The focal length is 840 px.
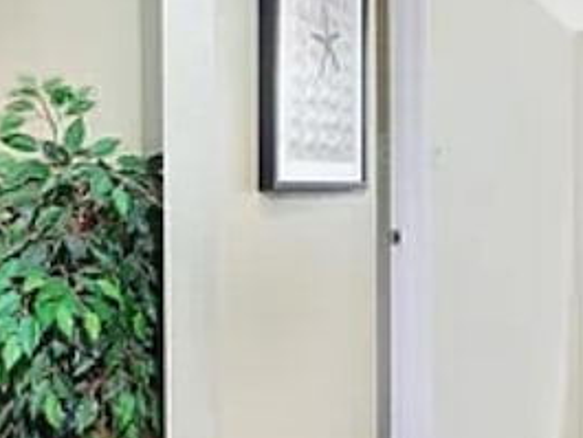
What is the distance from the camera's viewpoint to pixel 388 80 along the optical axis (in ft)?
10.3

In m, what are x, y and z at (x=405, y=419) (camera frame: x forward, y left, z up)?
(3.08, -0.42, -0.73)

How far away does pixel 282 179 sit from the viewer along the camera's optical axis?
1.66 metres

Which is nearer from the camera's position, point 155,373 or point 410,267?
point 155,373

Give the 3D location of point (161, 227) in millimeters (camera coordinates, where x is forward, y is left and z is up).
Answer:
(1812, 282, -18)

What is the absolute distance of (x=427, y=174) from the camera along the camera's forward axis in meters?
3.07

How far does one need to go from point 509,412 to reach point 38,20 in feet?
10.0

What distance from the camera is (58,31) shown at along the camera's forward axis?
2375 millimetres

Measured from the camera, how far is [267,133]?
1.62m

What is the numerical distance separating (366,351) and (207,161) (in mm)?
833

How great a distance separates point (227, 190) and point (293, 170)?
0.23 m

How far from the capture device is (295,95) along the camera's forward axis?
5.66 ft

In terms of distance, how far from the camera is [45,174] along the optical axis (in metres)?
1.76

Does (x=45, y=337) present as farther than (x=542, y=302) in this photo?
No

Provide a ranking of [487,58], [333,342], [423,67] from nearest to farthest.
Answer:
[333,342], [423,67], [487,58]

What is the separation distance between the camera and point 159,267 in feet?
5.98

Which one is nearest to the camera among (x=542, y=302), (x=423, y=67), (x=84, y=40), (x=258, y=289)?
(x=258, y=289)

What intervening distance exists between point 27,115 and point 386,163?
141 centimetres

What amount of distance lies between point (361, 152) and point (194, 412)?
834 millimetres

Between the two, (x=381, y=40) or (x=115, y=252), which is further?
(x=381, y=40)

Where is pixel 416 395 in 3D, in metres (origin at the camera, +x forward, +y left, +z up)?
(3.07, -0.46, -0.64)

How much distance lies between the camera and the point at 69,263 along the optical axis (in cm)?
170

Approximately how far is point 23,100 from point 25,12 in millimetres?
384
